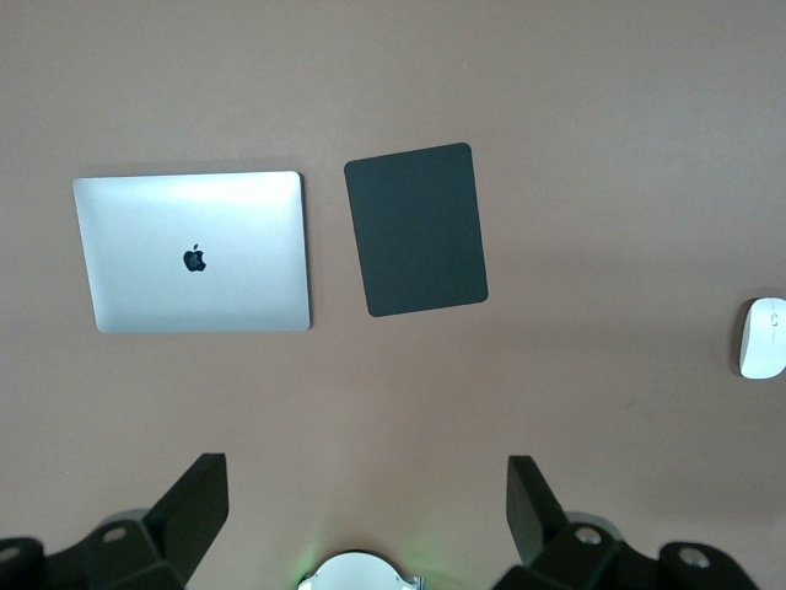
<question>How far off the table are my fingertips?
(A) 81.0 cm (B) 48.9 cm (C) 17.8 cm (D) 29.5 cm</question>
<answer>B</answer>
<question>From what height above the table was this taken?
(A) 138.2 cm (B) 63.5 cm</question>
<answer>B</answer>
